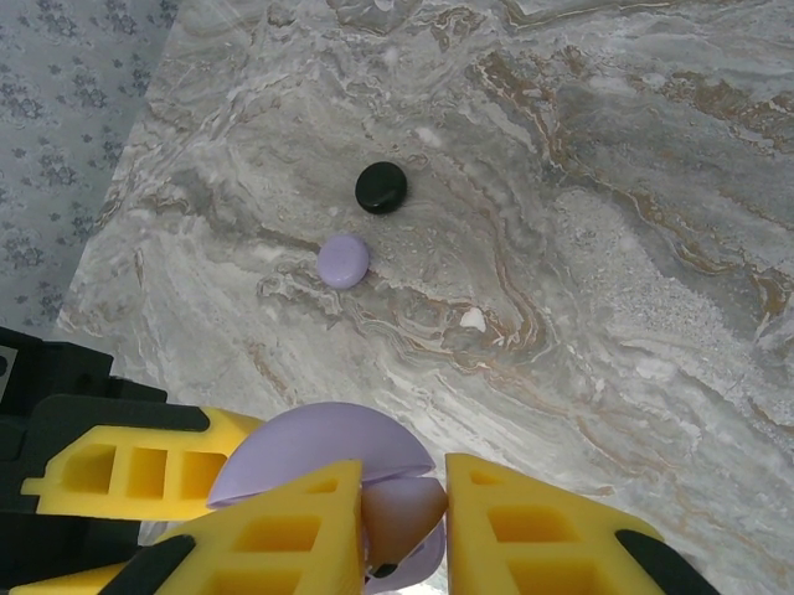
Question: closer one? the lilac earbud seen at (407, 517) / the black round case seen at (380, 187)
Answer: lilac earbud

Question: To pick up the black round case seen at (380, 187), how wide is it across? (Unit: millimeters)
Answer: 48

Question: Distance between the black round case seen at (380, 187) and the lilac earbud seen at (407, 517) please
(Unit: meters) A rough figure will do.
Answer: 0.37

